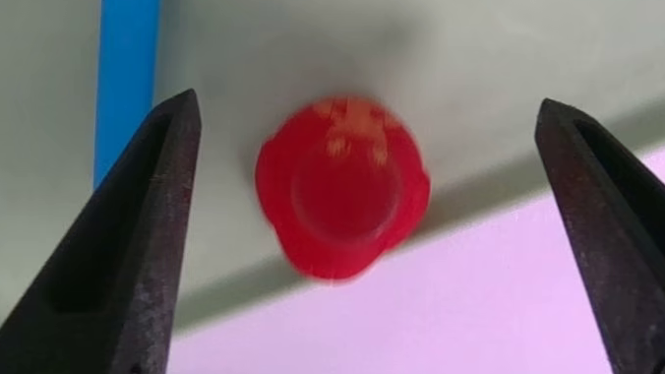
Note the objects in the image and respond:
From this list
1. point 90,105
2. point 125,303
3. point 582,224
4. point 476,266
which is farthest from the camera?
point 476,266

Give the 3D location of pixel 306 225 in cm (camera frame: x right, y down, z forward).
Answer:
(-0.6, 0.9, 15.7)

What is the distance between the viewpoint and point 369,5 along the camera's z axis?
16.5 centimetres

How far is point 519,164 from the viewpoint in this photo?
18.5cm

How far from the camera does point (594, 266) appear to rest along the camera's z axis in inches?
4.21

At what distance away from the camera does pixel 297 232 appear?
0.534 ft

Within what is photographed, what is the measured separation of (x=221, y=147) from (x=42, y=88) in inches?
2.11

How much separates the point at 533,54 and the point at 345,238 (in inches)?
2.85

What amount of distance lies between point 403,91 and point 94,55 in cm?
8.7

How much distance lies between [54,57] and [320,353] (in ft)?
0.42

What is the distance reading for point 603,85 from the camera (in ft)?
0.57

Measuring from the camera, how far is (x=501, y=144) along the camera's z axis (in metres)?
0.18

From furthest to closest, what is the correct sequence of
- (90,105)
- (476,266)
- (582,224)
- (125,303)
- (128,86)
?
(476,266)
(90,105)
(128,86)
(582,224)
(125,303)

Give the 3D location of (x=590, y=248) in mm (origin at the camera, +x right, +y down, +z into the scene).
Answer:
(44, 10, 109)

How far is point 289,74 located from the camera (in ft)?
0.57

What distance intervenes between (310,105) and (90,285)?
0.09 metres

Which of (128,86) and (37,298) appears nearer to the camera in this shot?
(37,298)

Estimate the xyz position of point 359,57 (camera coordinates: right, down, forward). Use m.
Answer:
(0.007, -0.036, 0.172)

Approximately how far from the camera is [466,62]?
172mm

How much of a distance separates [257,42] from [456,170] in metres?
0.07

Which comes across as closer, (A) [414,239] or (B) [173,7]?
(B) [173,7]

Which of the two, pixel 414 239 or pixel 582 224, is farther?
pixel 414 239

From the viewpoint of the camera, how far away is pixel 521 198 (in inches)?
7.09
